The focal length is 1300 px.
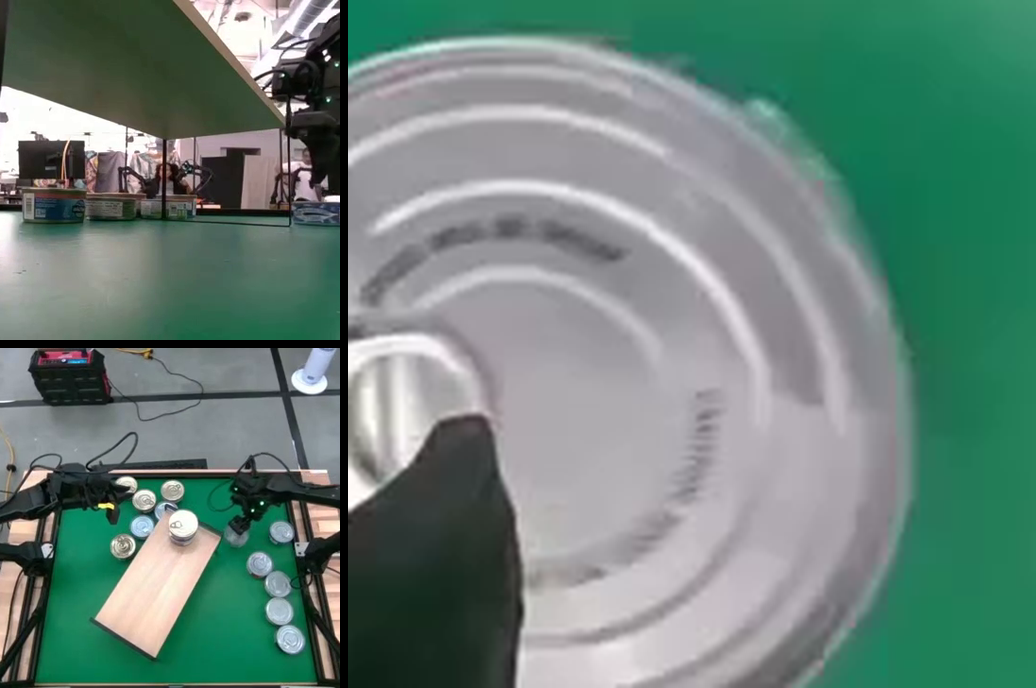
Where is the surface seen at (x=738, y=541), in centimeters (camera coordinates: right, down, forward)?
(0.5, 2.1, 14.3)

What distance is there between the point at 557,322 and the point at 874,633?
0.073 metres

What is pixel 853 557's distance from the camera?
0.474ft

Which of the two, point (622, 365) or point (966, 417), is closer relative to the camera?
point (622, 365)

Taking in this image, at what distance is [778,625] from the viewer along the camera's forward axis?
0.145 m

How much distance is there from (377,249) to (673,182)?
3.2cm

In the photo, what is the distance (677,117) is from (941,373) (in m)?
0.060

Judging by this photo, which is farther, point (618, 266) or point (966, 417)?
point (966, 417)

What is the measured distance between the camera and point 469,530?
9.1cm

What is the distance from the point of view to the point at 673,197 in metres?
0.133

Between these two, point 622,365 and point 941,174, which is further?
point 941,174

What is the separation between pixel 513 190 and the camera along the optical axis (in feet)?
0.437

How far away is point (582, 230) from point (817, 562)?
4.4cm

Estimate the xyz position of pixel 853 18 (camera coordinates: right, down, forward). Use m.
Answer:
(0.020, -0.041, 0.160)

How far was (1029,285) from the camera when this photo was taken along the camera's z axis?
0.167 m

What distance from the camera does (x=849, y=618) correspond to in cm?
14.7

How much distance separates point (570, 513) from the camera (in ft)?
0.467

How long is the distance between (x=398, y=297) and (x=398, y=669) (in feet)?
0.215

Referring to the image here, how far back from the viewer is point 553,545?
143mm

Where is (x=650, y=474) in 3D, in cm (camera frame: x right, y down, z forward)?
(-0.4, 1.4, 14.1)
